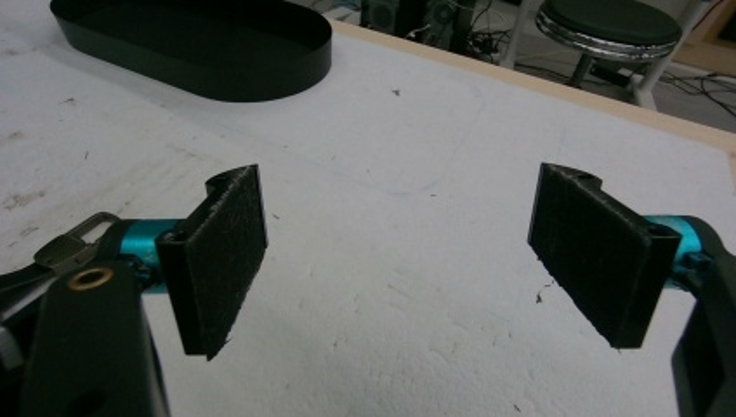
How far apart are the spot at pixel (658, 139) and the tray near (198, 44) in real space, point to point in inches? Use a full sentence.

The distance of the spot at pixel (658, 139) from the tray near (198, 44) is about 17.3 inches.

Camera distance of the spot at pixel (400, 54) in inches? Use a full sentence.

Measured from the camera, the spot at pixel (400, 54) is 15.6 inches away.

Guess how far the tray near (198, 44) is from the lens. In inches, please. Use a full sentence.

The estimated depth of the tray near (198, 44) from the camera is 15.2 inches.

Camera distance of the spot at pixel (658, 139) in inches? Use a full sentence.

From where the picture was taken, the spot at pixel (658, 139) is about 12.5 inches away.

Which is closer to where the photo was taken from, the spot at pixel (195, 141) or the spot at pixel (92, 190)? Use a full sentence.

When the spot at pixel (195, 141) and the spot at pixel (92, 190) are compared by distance to the camera, the closer is the spot at pixel (92, 190).

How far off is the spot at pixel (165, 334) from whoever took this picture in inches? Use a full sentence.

From the lens, the spot at pixel (165, 334) is about 7.0 inches away.

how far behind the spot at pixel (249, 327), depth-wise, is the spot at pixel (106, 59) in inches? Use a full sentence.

From the viewpoint, the spot at pixel (106, 59) is farther than the spot at pixel (249, 327) by approximately 6.6 inches.

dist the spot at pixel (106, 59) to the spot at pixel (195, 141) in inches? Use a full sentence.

The direct distance between the spot at pixel (106, 59) and the spot at pixel (195, 141) works out to 6.4 inches.

